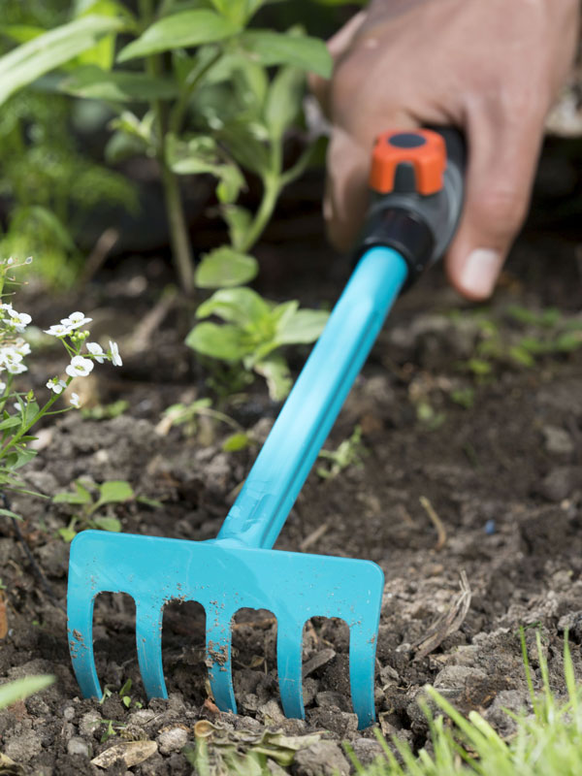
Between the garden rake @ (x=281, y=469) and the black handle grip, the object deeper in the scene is the black handle grip.
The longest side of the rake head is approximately 9cm.
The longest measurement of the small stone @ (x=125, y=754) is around 2cm.
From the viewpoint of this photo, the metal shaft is 38cm away.
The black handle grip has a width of 4cm.
